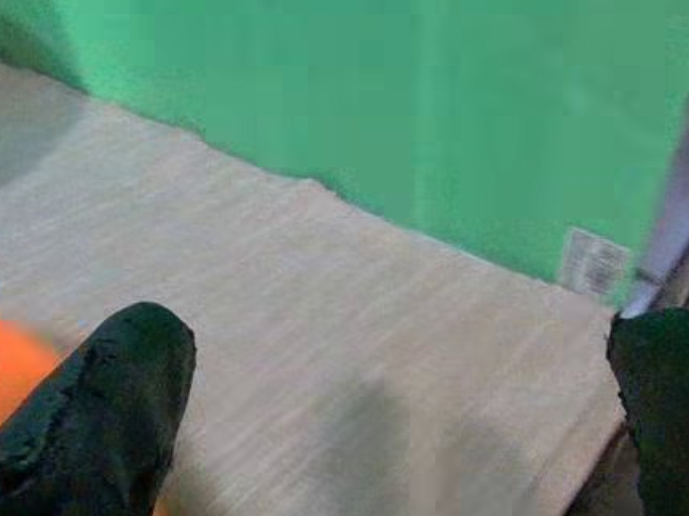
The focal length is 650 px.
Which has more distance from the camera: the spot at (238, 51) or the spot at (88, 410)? the spot at (238, 51)
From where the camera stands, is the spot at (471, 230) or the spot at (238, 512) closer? the spot at (238, 512)
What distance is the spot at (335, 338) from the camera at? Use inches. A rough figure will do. about 9 inches
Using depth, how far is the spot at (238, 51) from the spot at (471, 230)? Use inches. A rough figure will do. about 5 inches
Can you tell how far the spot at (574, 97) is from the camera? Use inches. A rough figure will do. about 7 inches
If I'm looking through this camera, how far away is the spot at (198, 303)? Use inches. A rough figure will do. about 9 inches
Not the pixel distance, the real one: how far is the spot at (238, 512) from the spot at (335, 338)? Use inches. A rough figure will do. about 3 inches
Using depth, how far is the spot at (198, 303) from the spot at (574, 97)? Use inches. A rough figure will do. about 6 inches
